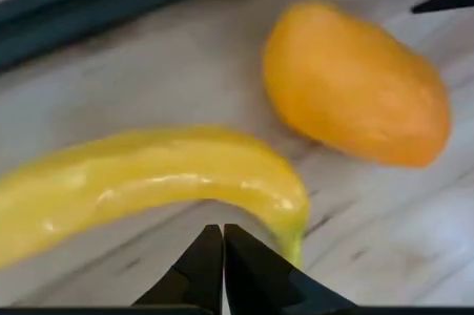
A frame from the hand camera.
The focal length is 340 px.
Taking its longest dimension, the orange fruit measures about 9.3 cm.
A gripper closing on the orange fruit needs an opening of about 5.6 cm.
Looking through the camera, the orange fruit is about 14.5 cm away.
